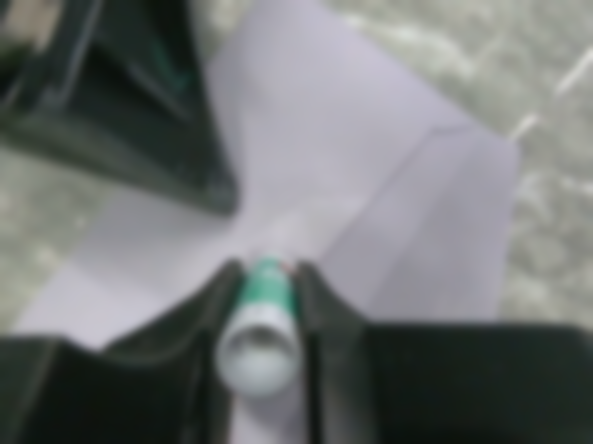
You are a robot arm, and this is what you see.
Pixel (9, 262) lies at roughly 15.5 cm from the camera.
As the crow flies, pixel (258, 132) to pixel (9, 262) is 11.2 cm.
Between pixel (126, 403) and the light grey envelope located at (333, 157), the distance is 13.5 cm.
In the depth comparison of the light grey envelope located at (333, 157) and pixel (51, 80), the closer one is pixel (51, 80).
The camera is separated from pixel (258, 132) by 16.6 cm.
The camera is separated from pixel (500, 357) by 3.3 cm.
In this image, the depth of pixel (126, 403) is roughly 5.0 cm.
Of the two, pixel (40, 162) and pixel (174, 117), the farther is pixel (40, 162).
